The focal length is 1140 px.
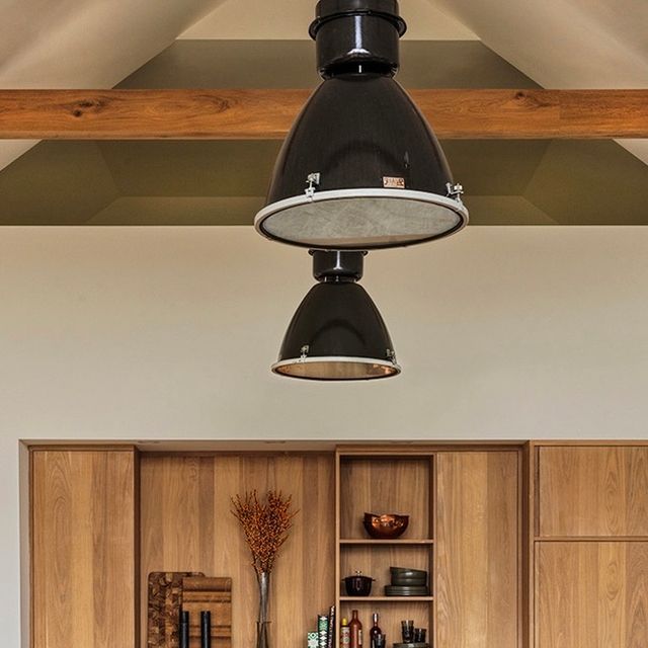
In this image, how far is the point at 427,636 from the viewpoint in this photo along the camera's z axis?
6004 mm

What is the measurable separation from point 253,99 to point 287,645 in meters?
3.19

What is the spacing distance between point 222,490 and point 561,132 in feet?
9.52

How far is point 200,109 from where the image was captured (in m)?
4.13

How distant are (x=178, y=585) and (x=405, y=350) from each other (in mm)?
1784

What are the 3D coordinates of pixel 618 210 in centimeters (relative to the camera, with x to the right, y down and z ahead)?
(144, -56, 561)

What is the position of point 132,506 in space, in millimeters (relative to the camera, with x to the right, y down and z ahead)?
(-957, 912, 5711)

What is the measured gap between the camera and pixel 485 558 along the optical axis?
5.79 m

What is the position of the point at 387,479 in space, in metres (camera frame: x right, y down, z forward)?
(0.34, 0.83, 6.12)

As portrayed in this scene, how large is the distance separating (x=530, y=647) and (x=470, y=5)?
304cm

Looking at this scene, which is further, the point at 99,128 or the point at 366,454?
the point at 366,454

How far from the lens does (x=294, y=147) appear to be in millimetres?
1942

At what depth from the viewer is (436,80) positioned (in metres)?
5.61

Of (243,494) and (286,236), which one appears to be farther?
(243,494)

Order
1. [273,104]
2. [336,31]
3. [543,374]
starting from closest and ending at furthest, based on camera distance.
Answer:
[336,31], [273,104], [543,374]

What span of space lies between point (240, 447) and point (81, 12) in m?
2.39

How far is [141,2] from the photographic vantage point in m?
4.72

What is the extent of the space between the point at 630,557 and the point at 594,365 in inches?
37.0

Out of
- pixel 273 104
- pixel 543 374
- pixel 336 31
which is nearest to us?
pixel 336 31

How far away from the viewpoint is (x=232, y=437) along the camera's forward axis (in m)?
5.54

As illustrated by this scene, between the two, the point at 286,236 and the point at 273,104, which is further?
the point at 273,104

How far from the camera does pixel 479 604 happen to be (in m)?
5.79

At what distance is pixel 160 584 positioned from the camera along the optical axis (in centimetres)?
607
